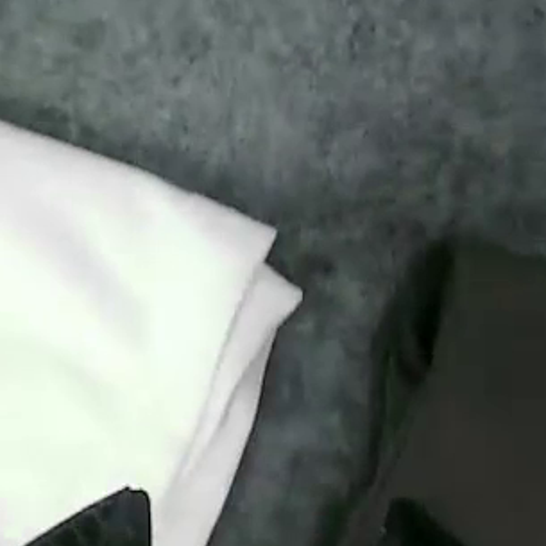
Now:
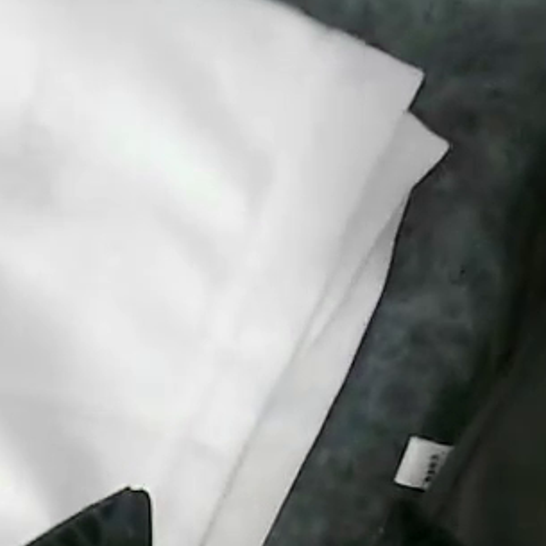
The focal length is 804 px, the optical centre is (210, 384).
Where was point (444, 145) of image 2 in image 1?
[300, 293]
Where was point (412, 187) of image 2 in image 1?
[276, 327]
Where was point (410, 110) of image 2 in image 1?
[267, 261]
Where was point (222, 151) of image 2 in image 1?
[97, 297]
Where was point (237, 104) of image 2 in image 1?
[107, 256]
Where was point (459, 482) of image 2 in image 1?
out of view
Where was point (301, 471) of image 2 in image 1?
out of view
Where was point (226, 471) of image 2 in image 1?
out of view
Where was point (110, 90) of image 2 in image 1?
out of view
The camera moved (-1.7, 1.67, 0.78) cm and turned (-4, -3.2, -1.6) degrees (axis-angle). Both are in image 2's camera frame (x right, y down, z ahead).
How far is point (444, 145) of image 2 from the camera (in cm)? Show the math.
Match in image 1: (300, 293)
Lens distortion: small
With the camera's turn undone = (300, 293) rotated by (4, 3.2, 1.6) degrees = (350, 238)
Parallax in x = 350 - 444 = -94 px
Pixels from centre = 350 - 210 = 140 px
Depth = (focal length × move right - pixels from centre × move ahead) / parallax = (804 × (-1.7) - 140 × 0.78) / (-94) = (-1366.8 - 109.2) / (-94) = -1476 / (-94) = 15.7 cm
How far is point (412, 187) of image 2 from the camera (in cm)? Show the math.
Match in image 1: (276, 327)
Lens distortion: small
With the camera's turn undone = (276, 327) rotated by (4, 3.2, 1.6) degrees = (325, 272)
Parallax in x = 325 - 412 = -87 px
Pixels from centre = 325 - 210 = 115 px
Depth = (focal length × move right - pixels from centre × move ahead) / parallax = (804 × (-1.7) - 115 × 0.78) / (-87) = (-1366.8 - 89.7) / (-87) = -1456.5 / (-87) = 16.7 cm
